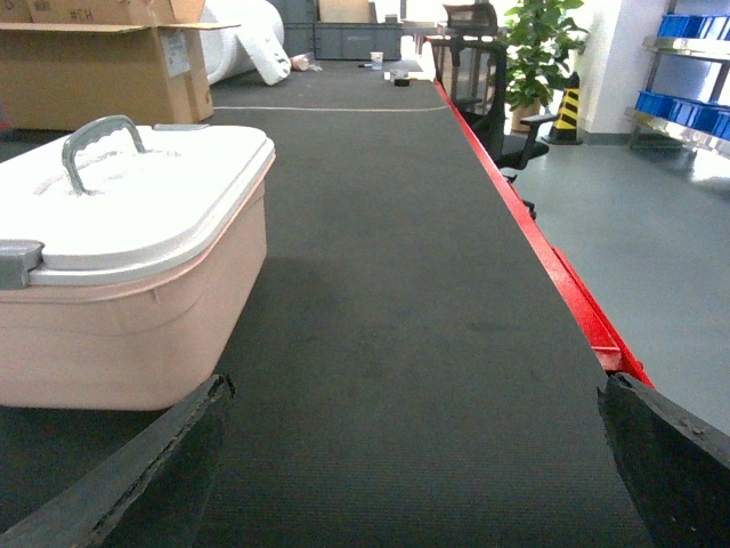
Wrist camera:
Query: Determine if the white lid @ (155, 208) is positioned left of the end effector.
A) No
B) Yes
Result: B) Yes
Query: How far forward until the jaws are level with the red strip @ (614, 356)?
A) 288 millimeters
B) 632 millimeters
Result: A) 288 millimeters
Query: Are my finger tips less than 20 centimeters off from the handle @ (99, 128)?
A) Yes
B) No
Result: B) No
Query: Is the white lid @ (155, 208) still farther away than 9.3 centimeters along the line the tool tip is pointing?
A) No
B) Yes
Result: B) Yes
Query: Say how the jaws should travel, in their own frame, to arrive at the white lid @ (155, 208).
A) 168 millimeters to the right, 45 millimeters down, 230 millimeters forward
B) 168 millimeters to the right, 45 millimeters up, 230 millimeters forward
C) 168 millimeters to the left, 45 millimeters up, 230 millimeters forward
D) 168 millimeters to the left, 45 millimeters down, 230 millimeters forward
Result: D) 168 millimeters to the left, 45 millimeters down, 230 millimeters forward
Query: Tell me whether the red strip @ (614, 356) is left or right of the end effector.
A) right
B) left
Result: A) right
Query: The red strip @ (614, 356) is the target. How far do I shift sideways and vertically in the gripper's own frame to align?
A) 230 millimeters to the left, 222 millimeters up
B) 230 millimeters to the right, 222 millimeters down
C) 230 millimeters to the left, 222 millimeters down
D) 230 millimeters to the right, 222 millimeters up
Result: B) 230 millimeters to the right, 222 millimeters down
